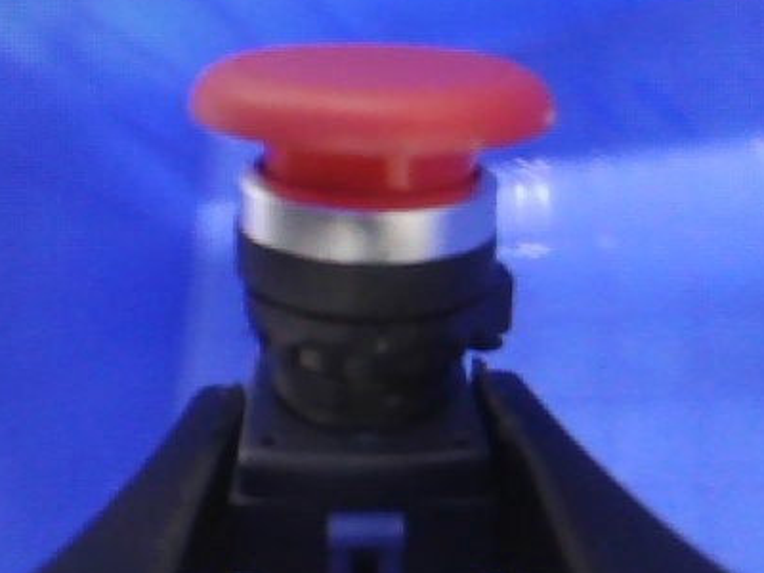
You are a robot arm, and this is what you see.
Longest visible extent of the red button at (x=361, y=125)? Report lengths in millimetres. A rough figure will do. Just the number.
33
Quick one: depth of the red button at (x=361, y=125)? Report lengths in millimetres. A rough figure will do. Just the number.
84
